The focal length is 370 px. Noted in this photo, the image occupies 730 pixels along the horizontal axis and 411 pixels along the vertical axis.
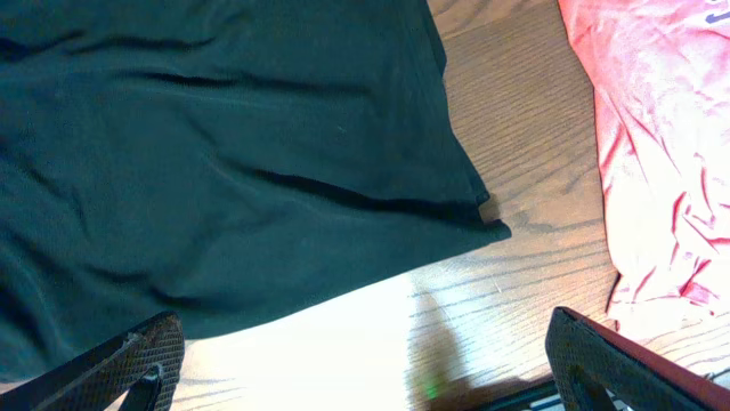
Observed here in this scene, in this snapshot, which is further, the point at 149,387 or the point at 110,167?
the point at 110,167

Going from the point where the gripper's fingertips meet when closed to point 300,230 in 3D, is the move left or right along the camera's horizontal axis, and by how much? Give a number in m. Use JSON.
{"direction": "left", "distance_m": 0.060}

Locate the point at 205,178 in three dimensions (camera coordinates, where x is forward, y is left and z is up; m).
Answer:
(0.354, 0.149, 0.024)

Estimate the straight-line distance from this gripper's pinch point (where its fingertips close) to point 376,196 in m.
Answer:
0.273

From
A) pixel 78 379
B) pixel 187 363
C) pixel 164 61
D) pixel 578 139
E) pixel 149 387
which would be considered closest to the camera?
pixel 78 379

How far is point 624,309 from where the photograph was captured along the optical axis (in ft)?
1.297

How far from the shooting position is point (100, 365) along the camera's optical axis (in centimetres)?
6.9

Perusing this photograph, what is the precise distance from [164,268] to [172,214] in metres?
0.058

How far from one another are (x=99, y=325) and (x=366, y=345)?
27.9 centimetres

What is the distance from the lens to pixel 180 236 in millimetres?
366

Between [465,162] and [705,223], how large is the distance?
9.98 inches

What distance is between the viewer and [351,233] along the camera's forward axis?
37.1cm

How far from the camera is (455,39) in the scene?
332 millimetres

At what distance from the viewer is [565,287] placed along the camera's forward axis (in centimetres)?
39.3

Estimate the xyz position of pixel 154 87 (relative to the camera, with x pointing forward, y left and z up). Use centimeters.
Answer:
(33.3, 18.8, 10.5)

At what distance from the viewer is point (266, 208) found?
363 millimetres

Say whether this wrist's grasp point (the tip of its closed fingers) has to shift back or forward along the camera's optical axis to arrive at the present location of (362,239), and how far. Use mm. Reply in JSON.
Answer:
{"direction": "forward", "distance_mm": 278}

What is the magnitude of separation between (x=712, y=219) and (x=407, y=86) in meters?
0.336

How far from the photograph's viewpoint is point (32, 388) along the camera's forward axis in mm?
61

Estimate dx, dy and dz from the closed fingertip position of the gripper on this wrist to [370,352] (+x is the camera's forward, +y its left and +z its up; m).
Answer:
(0.310, -0.010, -0.127)

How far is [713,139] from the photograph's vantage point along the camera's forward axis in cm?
35.0

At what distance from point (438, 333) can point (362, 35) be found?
0.311 meters

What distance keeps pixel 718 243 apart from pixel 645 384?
444 mm

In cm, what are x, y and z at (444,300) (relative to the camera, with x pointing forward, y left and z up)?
(39.3, -8.8, -10.3)

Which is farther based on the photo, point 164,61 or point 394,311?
point 394,311

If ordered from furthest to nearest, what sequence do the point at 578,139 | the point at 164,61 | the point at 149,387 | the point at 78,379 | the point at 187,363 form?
the point at 187,363
the point at 578,139
the point at 164,61
the point at 149,387
the point at 78,379

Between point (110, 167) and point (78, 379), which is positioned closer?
point (78, 379)
